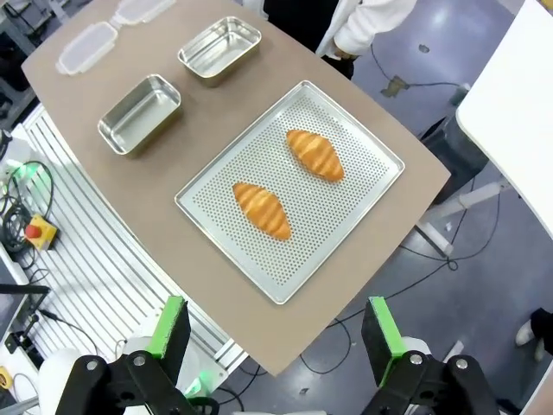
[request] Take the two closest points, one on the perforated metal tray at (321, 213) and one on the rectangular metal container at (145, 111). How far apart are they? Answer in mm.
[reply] 116
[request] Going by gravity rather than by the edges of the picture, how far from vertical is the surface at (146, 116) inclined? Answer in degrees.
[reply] 90
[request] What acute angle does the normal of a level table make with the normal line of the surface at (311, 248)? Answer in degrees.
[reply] 3
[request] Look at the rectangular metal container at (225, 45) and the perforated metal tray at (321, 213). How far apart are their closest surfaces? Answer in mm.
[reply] 117
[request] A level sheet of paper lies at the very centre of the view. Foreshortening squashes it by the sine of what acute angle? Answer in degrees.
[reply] 77
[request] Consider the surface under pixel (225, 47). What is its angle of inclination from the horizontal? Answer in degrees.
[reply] 4
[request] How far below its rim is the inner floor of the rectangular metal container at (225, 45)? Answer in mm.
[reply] 54
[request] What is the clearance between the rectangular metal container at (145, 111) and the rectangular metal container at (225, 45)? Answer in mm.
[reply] 56
